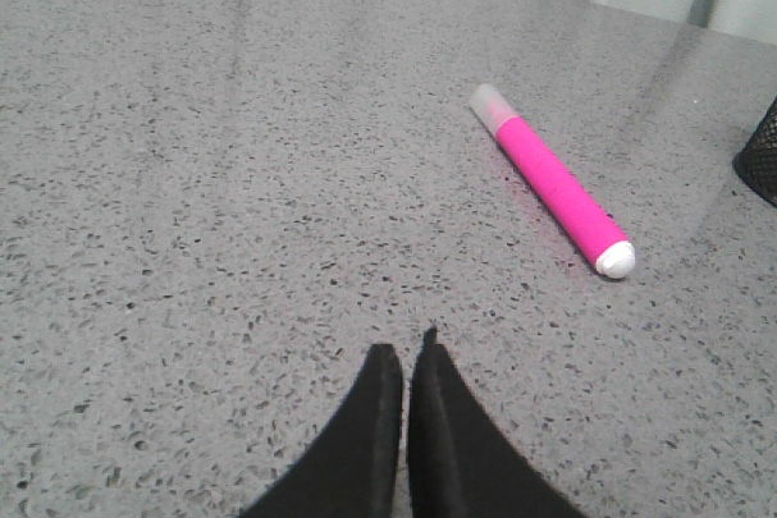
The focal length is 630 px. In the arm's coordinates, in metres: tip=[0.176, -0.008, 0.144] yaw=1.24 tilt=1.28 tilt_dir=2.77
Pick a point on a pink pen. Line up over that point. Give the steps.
Pink pen: pixel (552, 180)
Where the gripper would land: (376, 509)
Offset right in the picture ≈ 0.067 m
Offset up in the picture ≈ 0.141 m
Picture right, in the arm's axes = (cos(yaw), sin(yaw)) = (cos(1.24), sin(1.24)) = (0.325, 0.946)
Picture up, in the arm's axes = (-sin(yaw), cos(yaw)) = (-0.946, 0.325)
Move = offset right × picture right + offset up × picture up = 0.067 × (0.325, 0.946) + 0.141 × (-0.946, 0.325) = (-0.112, 0.109) m
Target = tip + move = (0.176, -0.008) + (-0.112, 0.109) = (0.064, 0.101) m
Length of the move = √((-0.112)² + 0.109²) = 0.156 m
Lined up to begin with (within 0.02 m)? 0.156 ≥ 0.02, so no
